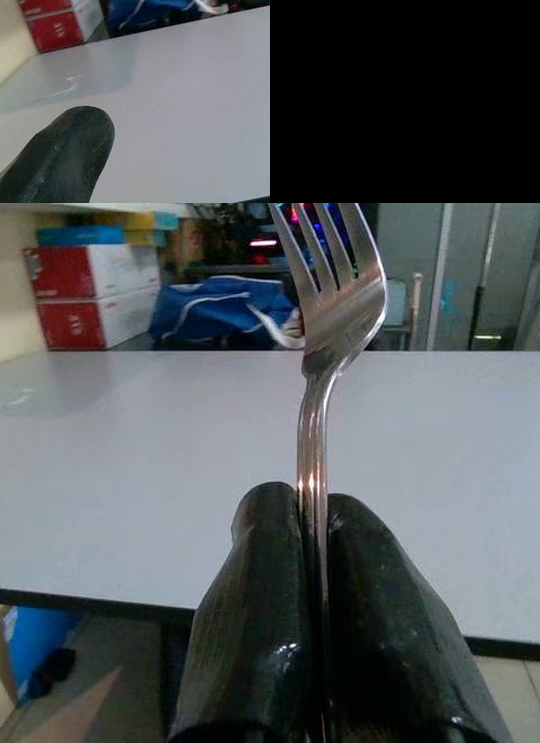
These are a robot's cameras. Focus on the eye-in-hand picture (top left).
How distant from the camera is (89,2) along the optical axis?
1041 mm

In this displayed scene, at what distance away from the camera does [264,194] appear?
25.4cm

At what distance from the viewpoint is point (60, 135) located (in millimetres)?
79

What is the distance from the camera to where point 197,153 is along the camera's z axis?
329 mm

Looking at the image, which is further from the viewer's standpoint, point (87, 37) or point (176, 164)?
point (87, 37)

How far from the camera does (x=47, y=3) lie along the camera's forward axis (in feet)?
2.954

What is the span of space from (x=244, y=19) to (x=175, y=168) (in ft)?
1.916

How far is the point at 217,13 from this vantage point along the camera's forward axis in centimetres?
89.3

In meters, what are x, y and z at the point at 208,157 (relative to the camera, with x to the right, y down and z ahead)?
(0.075, 0.057, 0.319)

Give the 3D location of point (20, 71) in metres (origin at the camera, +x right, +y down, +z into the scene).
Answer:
(-0.274, -0.074, 0.820)

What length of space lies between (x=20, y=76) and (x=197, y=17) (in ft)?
1.688

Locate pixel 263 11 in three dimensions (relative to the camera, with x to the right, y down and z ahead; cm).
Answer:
(33.9, -23.9, 80.1)

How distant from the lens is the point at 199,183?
0.290m

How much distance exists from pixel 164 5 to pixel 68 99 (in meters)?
0.473

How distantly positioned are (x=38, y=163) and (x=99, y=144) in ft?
0.094

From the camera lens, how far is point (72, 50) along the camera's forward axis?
876 millimetres

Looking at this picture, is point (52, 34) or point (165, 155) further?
point (52, 34)

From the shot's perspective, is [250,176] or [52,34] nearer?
[250,176]

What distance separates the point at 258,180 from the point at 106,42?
2.156 feet

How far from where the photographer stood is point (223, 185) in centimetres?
27.7

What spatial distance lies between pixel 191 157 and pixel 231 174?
5.2 centimetres
